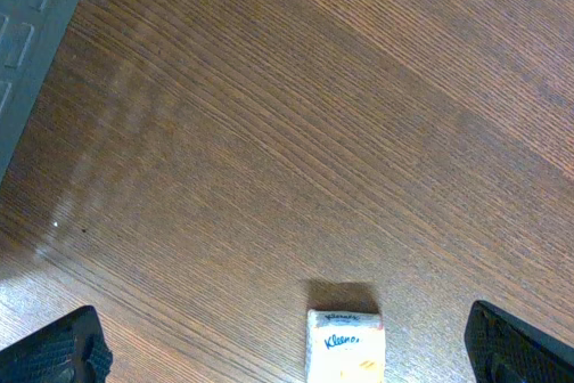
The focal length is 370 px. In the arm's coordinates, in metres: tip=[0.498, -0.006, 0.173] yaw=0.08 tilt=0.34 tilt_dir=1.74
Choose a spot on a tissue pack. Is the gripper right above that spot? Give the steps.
Tissue pack: pixel (345, 351)
Where the gripper would land: (292, 209)
Offset right in the picture ≈ 0.039 m
Offset up in the picture ≈ -0.096 m
Picture right, in the arm's axes = (cos(yaw), sin(yaw)) = (cos(0.08), sin(0.08)) = (0.997, 0.080)
Picture up, in the arm's axes = (-sin(yaw), cos(yaw)) = (-0.080, 0.997)
Move = offset right × picture right + offset up × picture up = 0.039 × (0.997, 0.080) + (-0.096) × (-0.080, 0.997) = (0.047, -0.093) m
New position = tip + move = (0.498, -0.006) + (0.047, -0.093) = (0.545, -0.099) m
Distance to move = √(0.047² + (-0.093)²) = 0.104 m
Lined up (within 0.02 m)? 0.104 ≥ 0.02, so no
